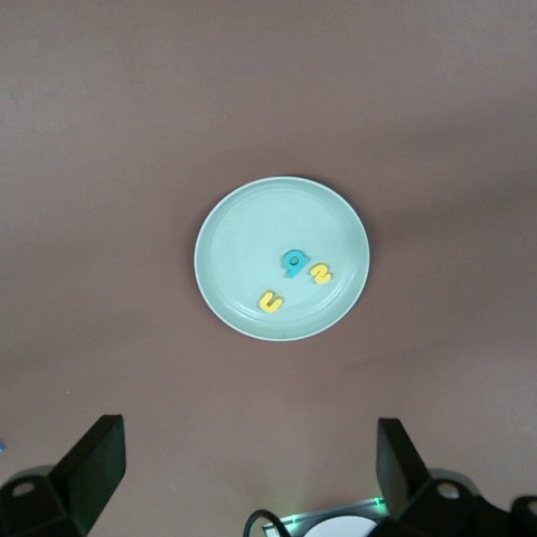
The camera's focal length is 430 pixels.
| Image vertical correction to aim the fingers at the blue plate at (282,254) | up |
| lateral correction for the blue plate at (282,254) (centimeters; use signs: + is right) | 1.3 |
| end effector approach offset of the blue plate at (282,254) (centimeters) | 35.1 |
